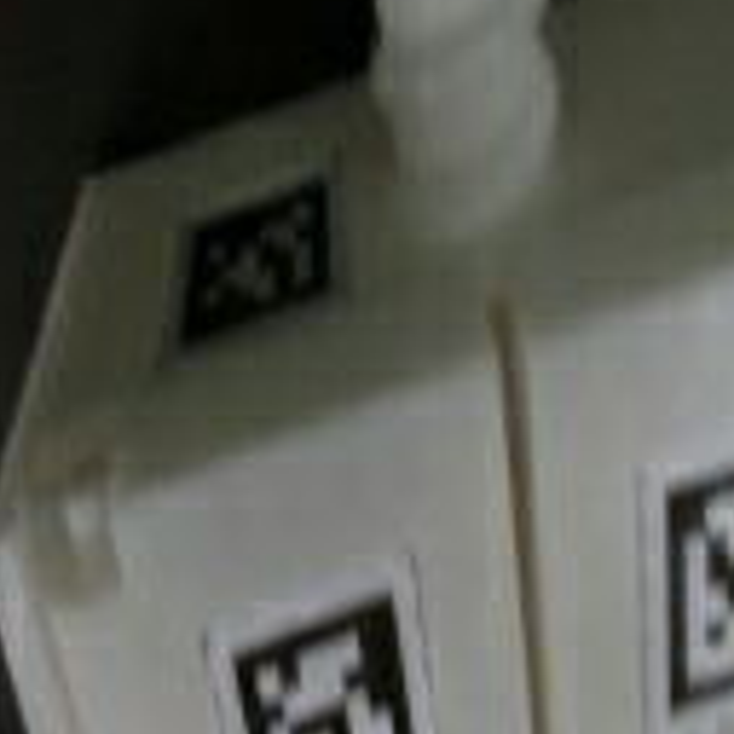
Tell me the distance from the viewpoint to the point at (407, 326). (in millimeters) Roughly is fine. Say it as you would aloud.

One hundred four millimetres

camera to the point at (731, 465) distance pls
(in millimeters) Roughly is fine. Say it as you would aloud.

One hundred four millimetres

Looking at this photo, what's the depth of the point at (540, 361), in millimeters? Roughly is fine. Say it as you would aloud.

Ninety-nine millimetres

